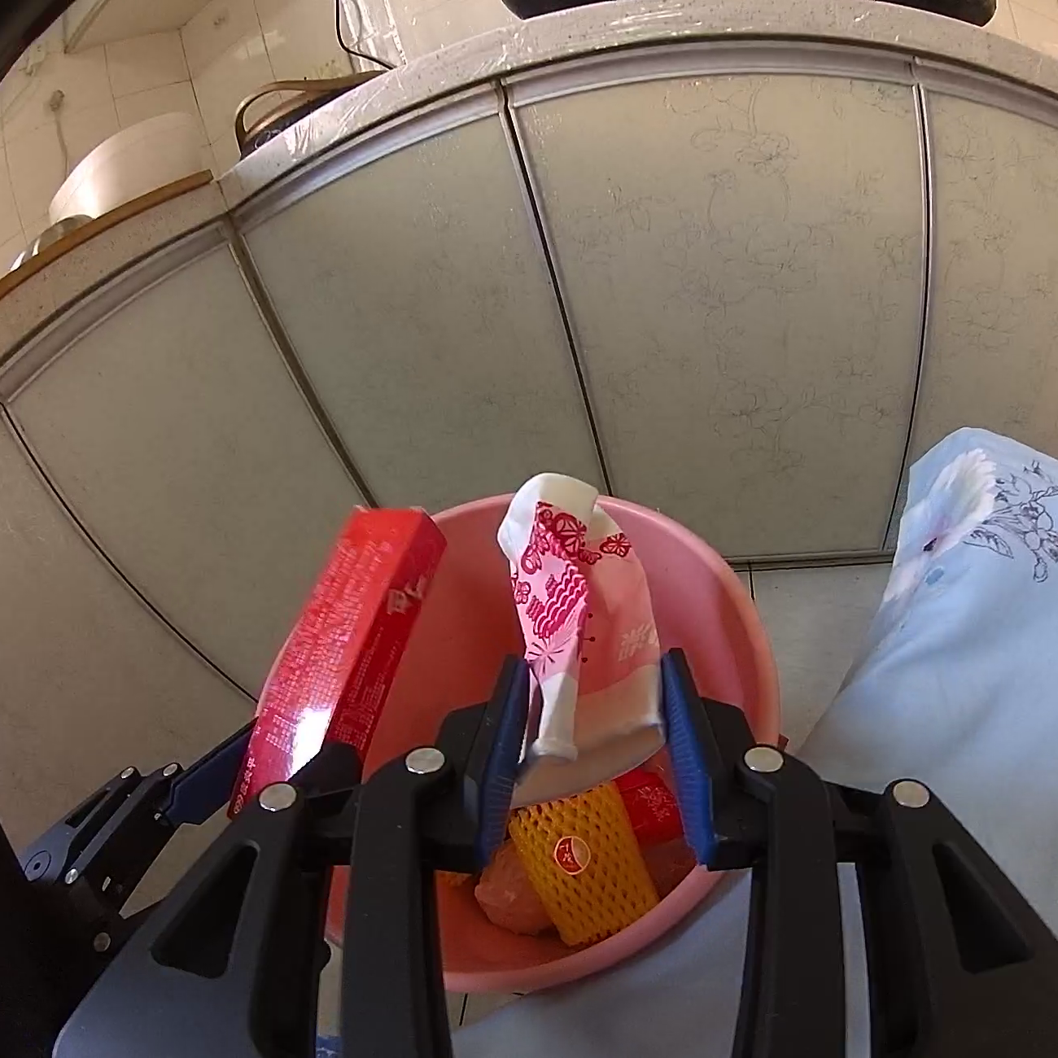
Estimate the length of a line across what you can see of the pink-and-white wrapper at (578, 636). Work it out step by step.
Physical size ≈ 3.3 cm
Edge pixels: (525, 640), (657, 632)
Size in the image = sqrt((657 - 525)^2 + (640 - 632)^2) = 132 px
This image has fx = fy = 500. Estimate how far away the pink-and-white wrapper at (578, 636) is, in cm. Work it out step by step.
Depth = focal length * physical size / size in the image = 500 * 3.3 / 132 = 12.5 cm
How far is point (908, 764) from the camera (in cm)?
12.5
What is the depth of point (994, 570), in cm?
15.0
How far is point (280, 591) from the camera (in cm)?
54.3
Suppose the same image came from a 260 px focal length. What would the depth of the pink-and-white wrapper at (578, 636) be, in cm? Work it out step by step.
Depth = focal length * physical size / size in the image = 260 * 3.3 / 132 = 6.5 cm
